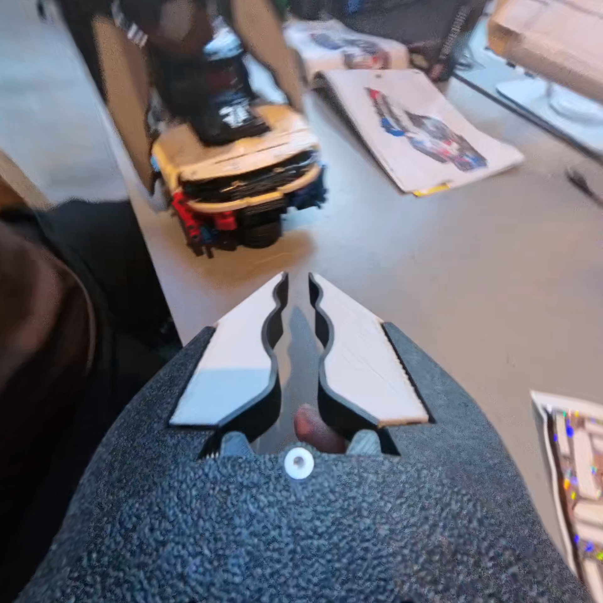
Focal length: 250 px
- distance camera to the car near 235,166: 0.174m
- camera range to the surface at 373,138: 0.318m
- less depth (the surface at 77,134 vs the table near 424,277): the table near 424,277
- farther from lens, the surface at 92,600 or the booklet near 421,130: the booklet near 421,130
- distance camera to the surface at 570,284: 0.237m
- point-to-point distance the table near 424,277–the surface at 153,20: 0.260m
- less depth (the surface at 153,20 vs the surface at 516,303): the surface at 153,20
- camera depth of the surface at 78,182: 1.187m
